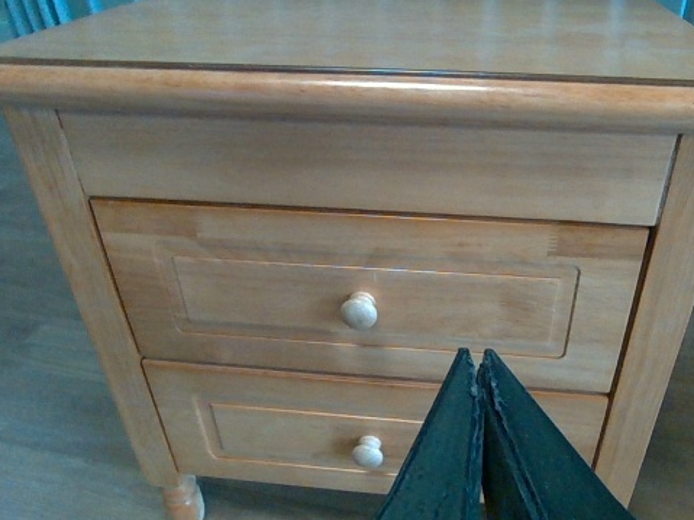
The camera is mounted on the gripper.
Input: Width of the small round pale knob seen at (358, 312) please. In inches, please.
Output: about 0.9 inches
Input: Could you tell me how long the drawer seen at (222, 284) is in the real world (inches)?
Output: about 14.4 inches
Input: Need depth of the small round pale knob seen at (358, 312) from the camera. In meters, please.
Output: about 0.392 meters
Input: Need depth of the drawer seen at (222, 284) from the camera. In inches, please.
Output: about 16.2 inches
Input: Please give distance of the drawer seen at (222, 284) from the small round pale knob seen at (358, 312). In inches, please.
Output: about 4.0 inches
